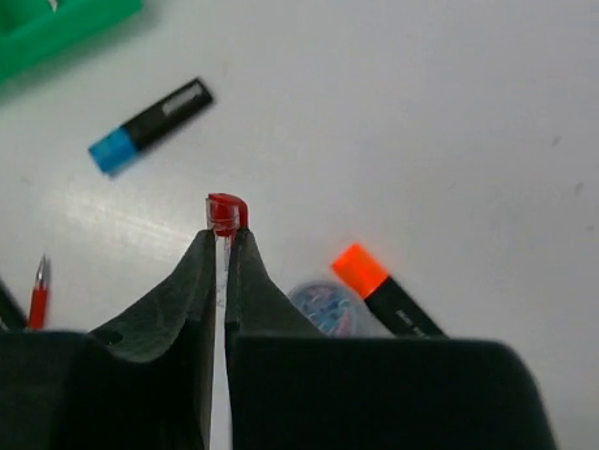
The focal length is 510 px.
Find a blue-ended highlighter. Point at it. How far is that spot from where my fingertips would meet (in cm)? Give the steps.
Where the fingertips would meet: at (225, 244), depth: about 14.9 cm
Blue-ended highlighter: at (153, 124), depth: about 39.5 cm
Ahead = object depth - fingertip depth = 39.5 - 14.9 = 24.6 cm
Right of the fingertips: about -6.6 cm
Down from the fingertips: about -6.1 cm
Distance = sqrt(ahead^2 + right^2 + down^2) = sqrt(24.6^2 + (-6.6)^2 + (-6.1)^2) = 26.2 cm
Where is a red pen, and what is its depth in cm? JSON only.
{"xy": [41, 295], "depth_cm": 38.0}
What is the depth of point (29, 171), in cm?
41.2
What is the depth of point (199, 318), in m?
0.086
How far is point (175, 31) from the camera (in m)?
0.430
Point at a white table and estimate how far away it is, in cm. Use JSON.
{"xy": [469, 65], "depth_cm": 39.2}
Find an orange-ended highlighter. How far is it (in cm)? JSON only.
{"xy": [384, 287], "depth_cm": 34.3}
